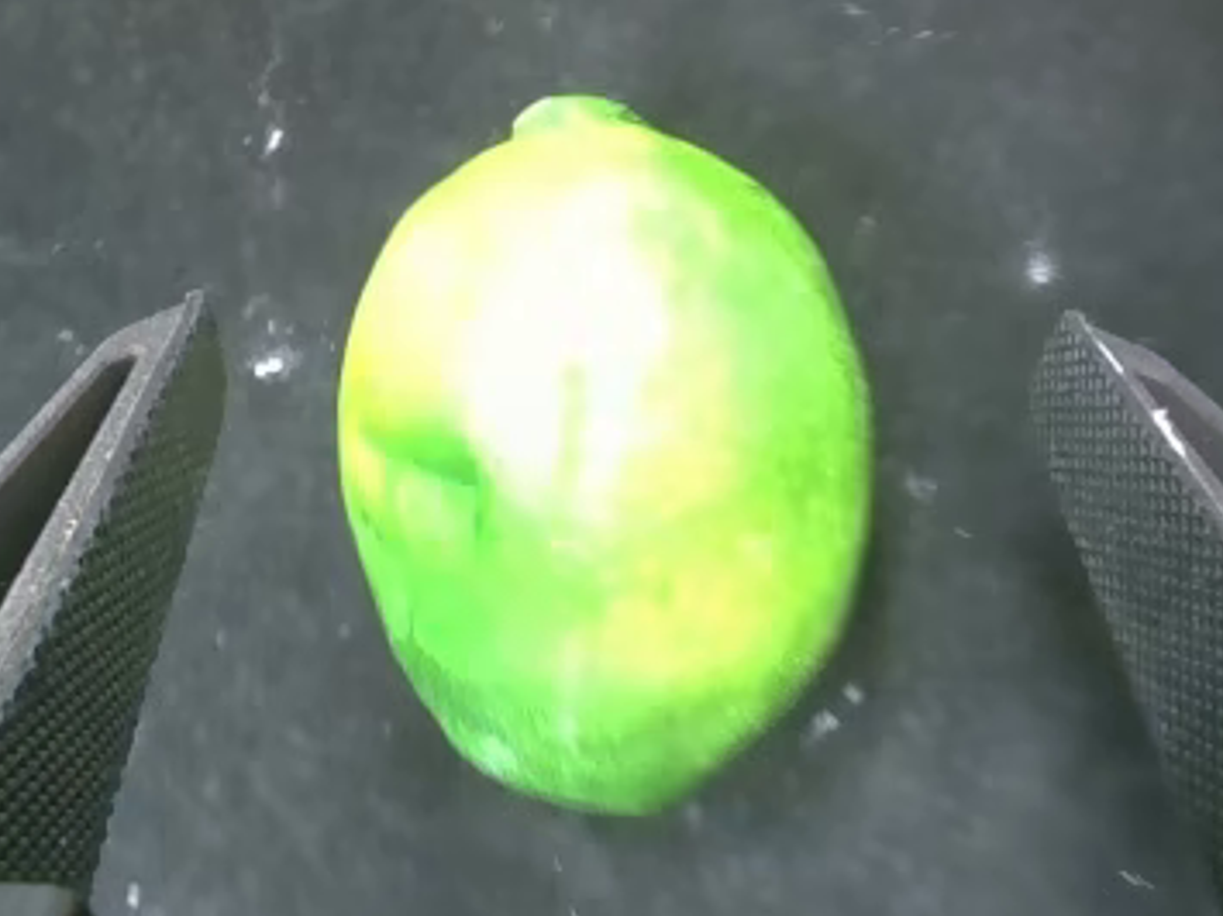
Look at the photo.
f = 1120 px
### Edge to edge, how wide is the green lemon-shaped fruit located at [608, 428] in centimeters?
6.3

